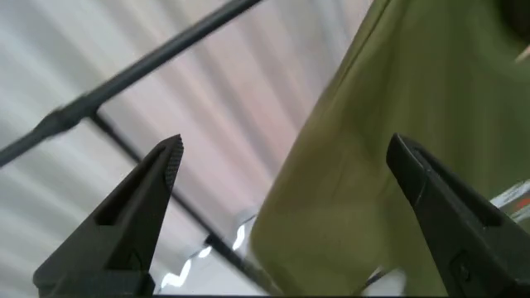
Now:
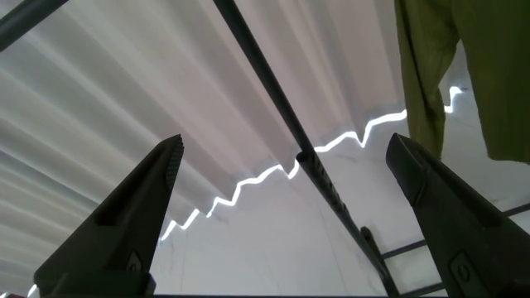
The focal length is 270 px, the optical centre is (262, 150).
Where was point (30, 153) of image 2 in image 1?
out of view
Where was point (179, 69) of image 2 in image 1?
[118, 162]
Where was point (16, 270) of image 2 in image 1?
out of view
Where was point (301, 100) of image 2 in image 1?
[234, 178]
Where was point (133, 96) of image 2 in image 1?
[74, 190]
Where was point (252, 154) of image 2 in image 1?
[196, 230]
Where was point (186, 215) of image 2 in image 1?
out of view
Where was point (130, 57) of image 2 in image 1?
[71, 156]
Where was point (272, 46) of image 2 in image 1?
[202, 137]
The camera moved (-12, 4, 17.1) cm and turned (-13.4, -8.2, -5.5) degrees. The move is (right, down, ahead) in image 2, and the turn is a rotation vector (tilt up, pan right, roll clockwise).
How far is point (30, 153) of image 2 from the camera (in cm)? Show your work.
Same point in image 1: out of view, so can't triangulate
Depth ≈ 112.2 cm
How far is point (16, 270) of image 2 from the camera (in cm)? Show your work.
Same point in image 1: out of view, so can't triangulate
Depth ≈ 166.6 cm
